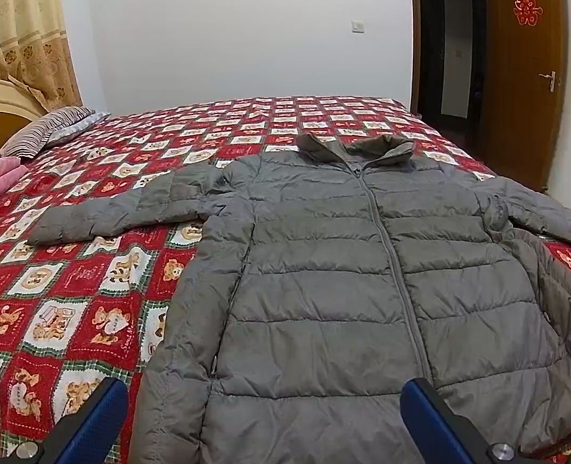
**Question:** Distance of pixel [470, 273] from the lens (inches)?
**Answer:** ~11 in.

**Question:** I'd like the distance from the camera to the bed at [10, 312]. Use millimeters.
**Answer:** ~276 mm.

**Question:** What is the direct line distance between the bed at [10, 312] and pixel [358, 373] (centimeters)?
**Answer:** ~37 cm.

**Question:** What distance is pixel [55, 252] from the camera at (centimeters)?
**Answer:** ~40 cm.

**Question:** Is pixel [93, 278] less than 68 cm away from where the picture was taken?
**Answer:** Yes.

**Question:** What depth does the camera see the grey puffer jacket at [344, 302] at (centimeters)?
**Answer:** ~27 cm.

